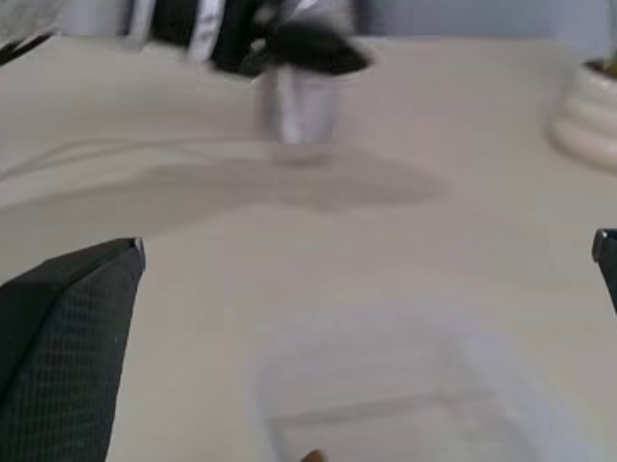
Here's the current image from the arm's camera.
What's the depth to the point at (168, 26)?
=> Roughly 15.4 inches.
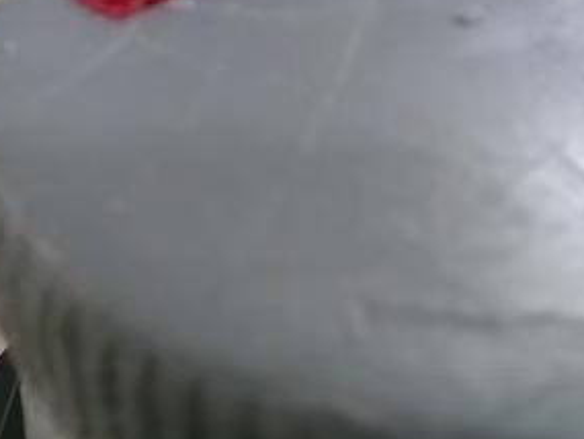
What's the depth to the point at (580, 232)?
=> Roughly 2.5 inches.
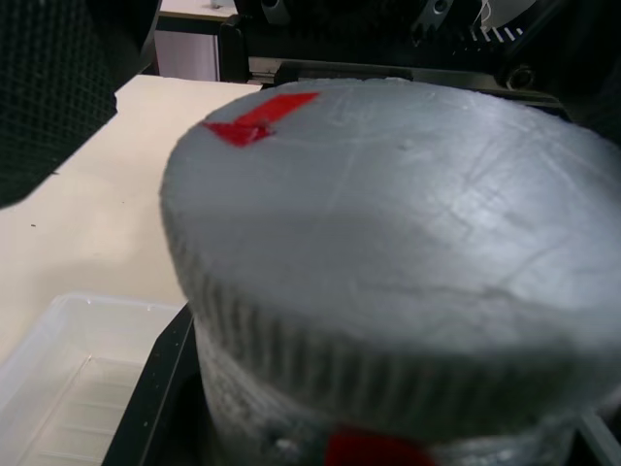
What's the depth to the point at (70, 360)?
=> Roughly 9.0 inches.
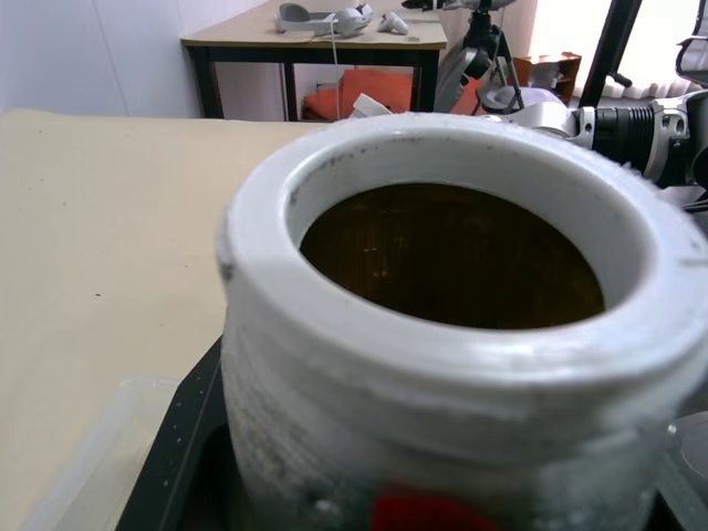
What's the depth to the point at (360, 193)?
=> Roughly 2.7 inches.
